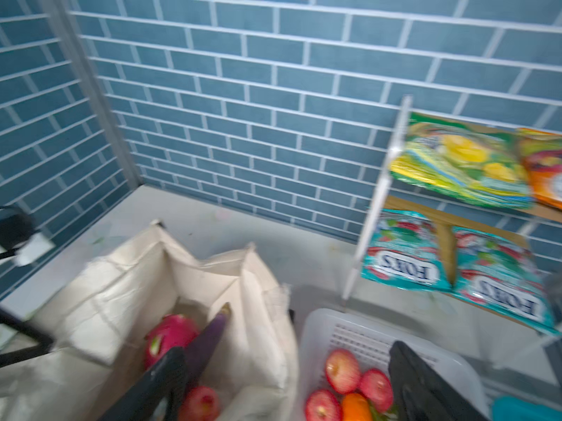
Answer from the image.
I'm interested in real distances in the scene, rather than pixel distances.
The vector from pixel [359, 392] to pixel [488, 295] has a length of 9.7 in.
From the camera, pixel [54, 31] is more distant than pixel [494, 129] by 6.9 in.
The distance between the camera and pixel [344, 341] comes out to 16.3 in.
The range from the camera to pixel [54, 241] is 25.3 in.
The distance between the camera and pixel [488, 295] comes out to 13.7 in.
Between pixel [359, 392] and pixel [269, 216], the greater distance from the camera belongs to pixel [269, 216].
